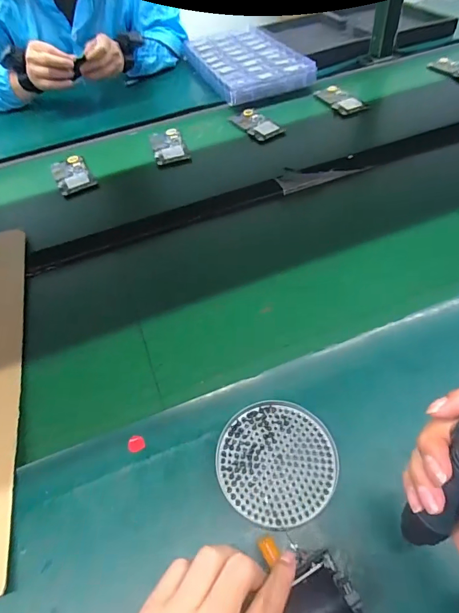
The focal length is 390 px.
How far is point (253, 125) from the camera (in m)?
0.787
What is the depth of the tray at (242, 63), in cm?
93.9
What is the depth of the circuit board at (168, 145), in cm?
76.9
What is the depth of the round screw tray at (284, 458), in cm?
38.3
